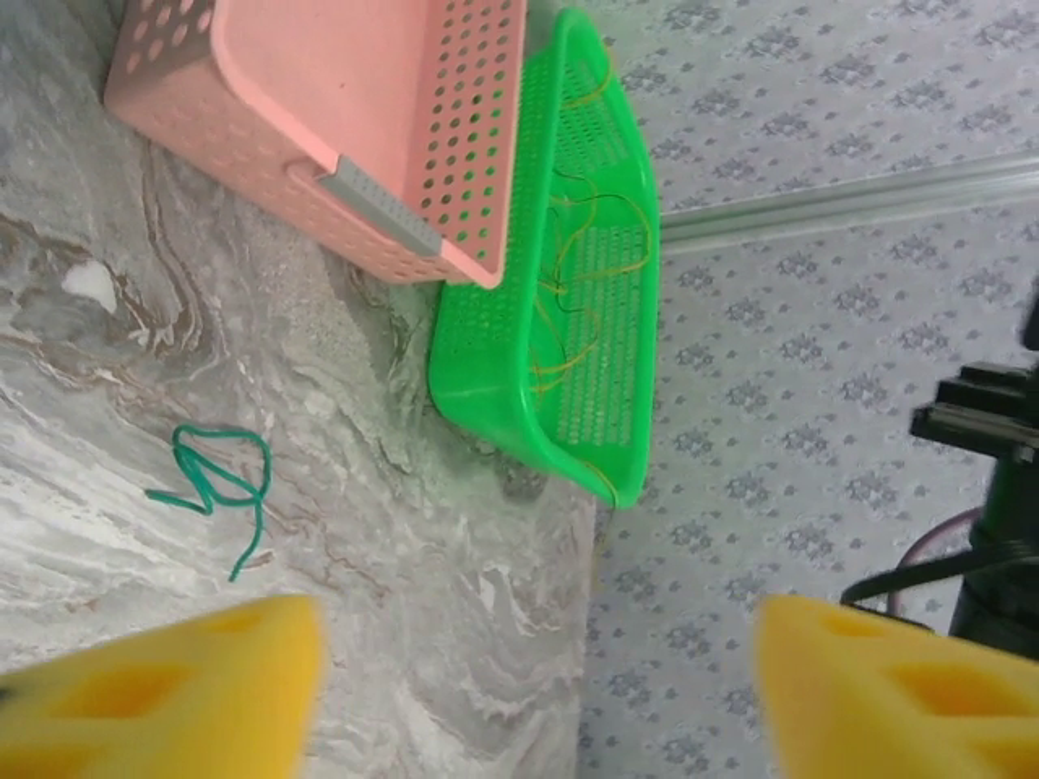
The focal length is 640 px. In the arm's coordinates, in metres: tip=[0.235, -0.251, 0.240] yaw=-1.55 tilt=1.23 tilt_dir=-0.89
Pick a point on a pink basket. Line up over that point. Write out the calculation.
Pink basket: at (359, 117)
Going straight down, the gripper lands: left of the image
Gap right in the image ≈ 0.198 m
Gap up in the image ≈ 0.259 m
Image right, in the arm's axes = (cos(yaw), sin(yaw)) = (cos(-1.55), sin(-1.55)) = (0.021, -1.000)
Image up, in the arm's axes = (-sin(yaw), cos(yaw)) = (1.000, 0.021)
Move = gap right × image right + gap up × image up = 0.198 × (0.021, -1.000) + 0.259 × (1.000, 0.021) = (0.263, -0.193) m
New position = tip + move = (0.235, -0.251) + (0.263, -0.193) = (0.498, -0.444) m
Distance to move = √(0.263² + (-0.193)²) = 0.326 m
Already lined up (within 0.02 m)? 0.326 ≥ 0.02, so no
